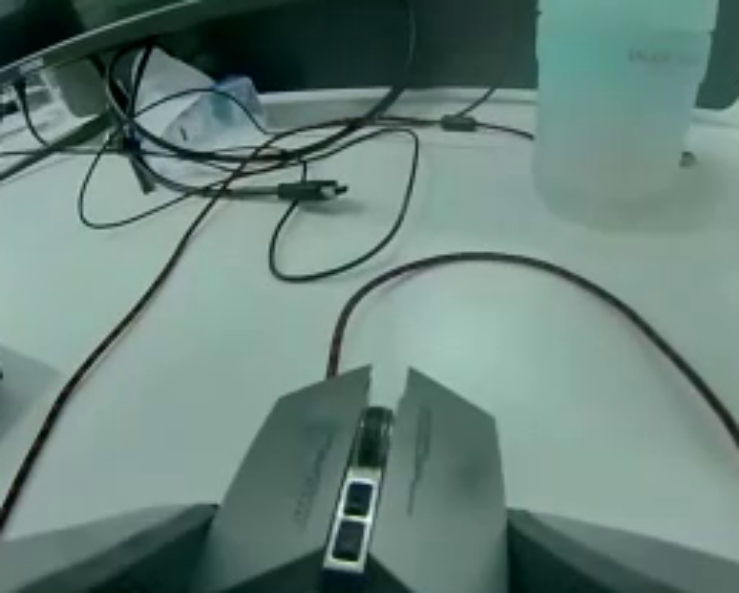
How far away does the surface at (683, 537) sit from the point where this was shot? Report lengths in centimeters. Roughly is fine. Reply in plain English.
Answer:
It's roughly 9cm from the lens.
Find the mouse and give the pixel.
Answer:
(365, 499)
what is distance of the surface at (196, 1) to the camera
Report lengths in centimeters. Roughly is fine. Reply in plain English.
Answer:
Looks like 26cm.
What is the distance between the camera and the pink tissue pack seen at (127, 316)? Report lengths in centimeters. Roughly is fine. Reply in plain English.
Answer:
I can't answer that: there isn't a pink tissue pack in the photo.
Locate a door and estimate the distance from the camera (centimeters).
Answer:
I can't spot any door.
